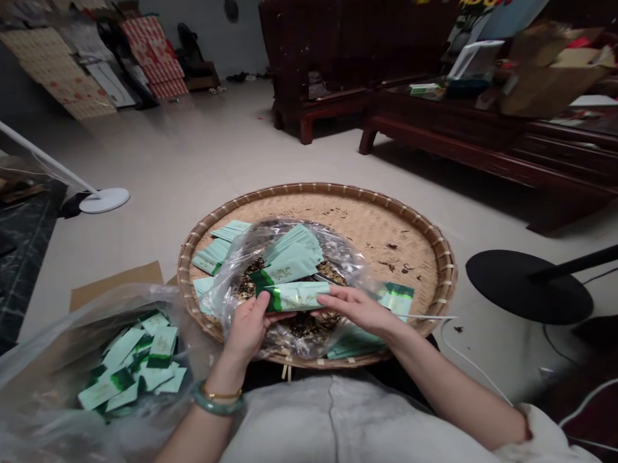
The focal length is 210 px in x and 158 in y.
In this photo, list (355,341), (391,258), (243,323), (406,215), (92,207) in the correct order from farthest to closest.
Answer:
1. (92,207)
2. (406,215)
3. (391,258)
4. (355,341)
5. (243,323)

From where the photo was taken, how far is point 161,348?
47.3cm

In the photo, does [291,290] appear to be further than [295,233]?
No

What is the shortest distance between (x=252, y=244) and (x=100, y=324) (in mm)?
624

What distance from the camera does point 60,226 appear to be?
1.239 metres

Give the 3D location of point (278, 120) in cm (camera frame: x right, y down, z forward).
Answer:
(-33.6, -155.7, 217.1)

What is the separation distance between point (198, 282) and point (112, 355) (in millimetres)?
369

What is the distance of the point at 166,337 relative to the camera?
1.579ft

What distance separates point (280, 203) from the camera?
0.770 m

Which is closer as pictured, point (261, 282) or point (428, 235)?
point (261, 282)

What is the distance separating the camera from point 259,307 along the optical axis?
0.302 m

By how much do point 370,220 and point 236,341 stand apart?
566 millimetres

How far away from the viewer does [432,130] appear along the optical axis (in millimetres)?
1314

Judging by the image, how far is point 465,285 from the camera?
1008 mm

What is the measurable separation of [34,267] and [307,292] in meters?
1.793

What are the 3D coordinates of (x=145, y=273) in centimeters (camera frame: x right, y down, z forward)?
(-56.1, 19.2, 64.5)

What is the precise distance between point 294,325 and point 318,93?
6.963 feet

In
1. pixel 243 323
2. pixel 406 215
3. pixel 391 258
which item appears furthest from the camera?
pixel 406 215

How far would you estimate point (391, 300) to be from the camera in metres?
0.497

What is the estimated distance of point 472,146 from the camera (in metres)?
1.217

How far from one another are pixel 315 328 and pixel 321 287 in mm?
142

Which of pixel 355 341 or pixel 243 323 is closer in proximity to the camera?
pixel 243 323

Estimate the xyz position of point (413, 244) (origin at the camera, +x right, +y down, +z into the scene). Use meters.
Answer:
(0.282, 0.046, 0.624)
